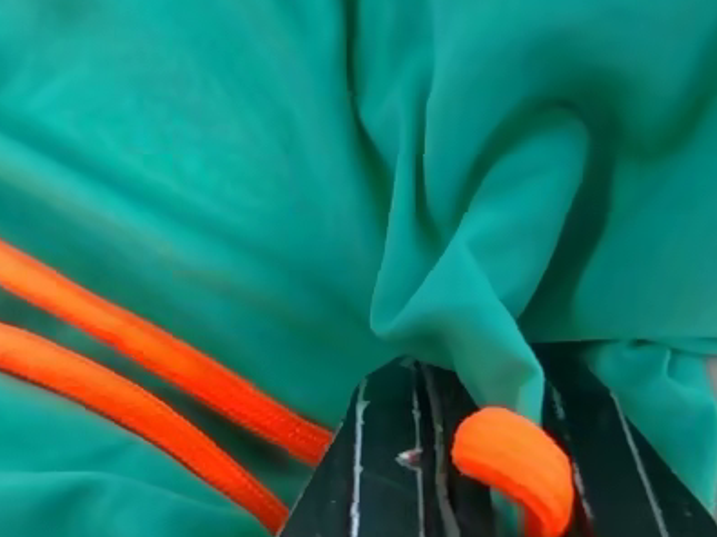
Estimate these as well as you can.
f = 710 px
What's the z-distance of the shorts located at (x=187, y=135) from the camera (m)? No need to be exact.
0.10 m

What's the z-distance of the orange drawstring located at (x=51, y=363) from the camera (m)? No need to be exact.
0.09 m

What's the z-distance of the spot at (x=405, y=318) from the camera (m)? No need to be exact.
0.08 m

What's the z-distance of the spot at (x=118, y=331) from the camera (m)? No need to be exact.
0.09 m

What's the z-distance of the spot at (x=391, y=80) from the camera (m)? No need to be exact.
0.08 m

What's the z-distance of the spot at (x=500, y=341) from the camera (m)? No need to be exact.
0.07 m

